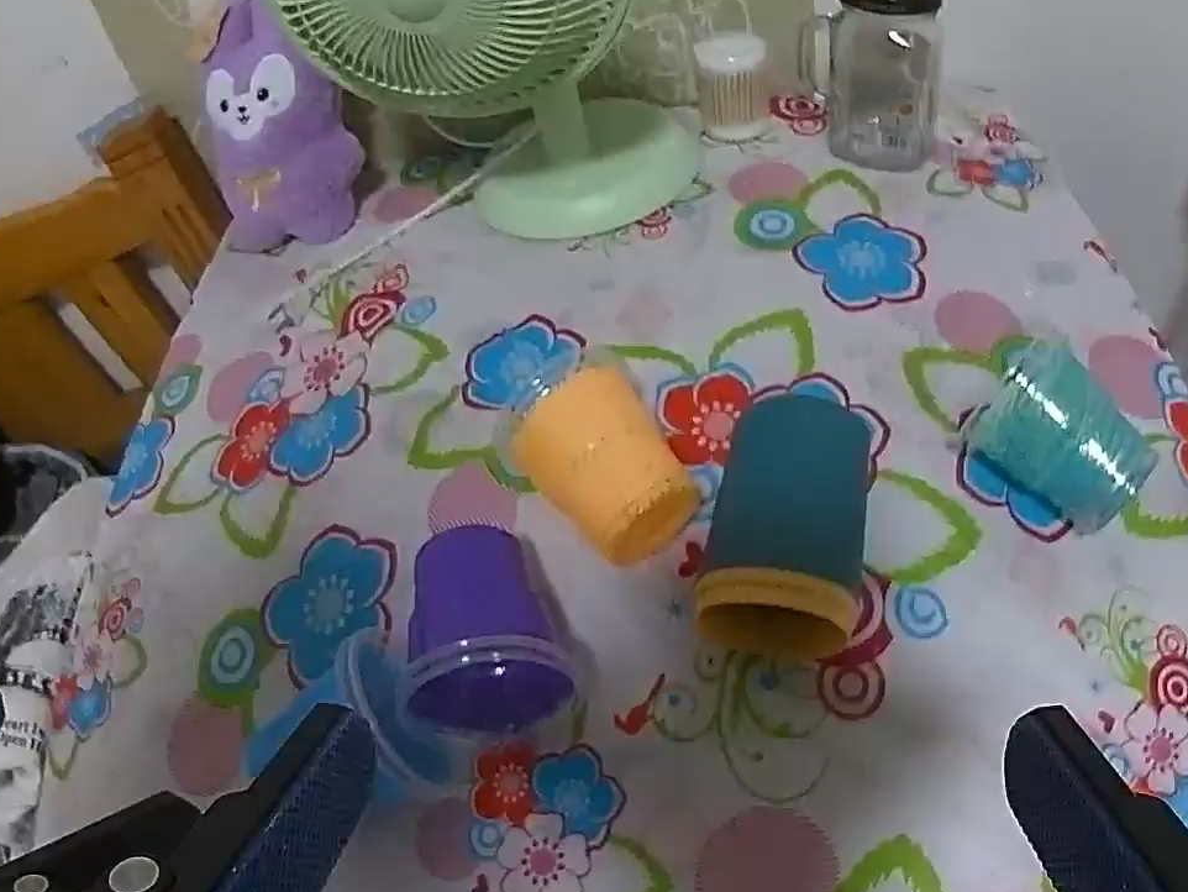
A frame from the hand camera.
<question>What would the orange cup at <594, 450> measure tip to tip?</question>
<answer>Approximately 0.093m.</answer>
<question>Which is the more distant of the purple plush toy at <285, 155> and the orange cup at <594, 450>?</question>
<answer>The purple plush toy.</answer>
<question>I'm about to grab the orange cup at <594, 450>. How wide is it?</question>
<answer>Approximately 0.060m.</answer>
